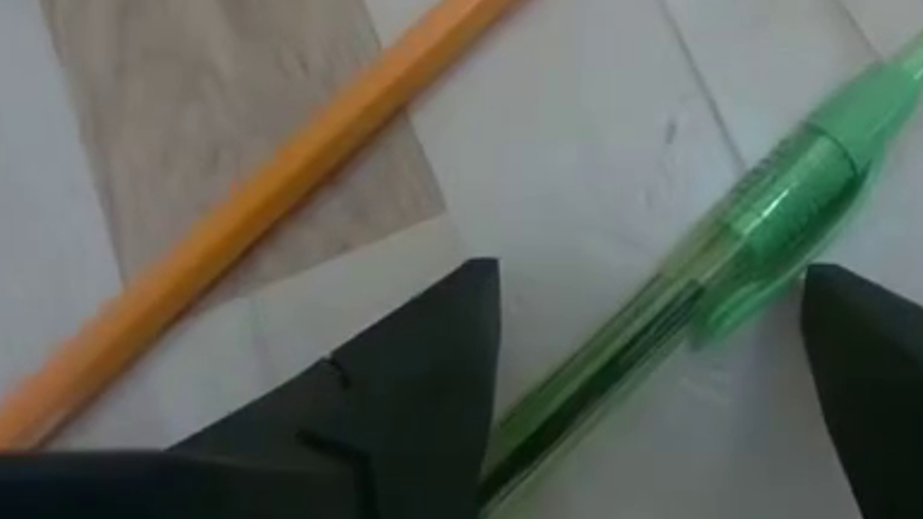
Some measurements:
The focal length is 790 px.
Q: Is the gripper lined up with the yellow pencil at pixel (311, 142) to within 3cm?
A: No.
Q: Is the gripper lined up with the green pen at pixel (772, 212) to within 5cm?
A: Yes.
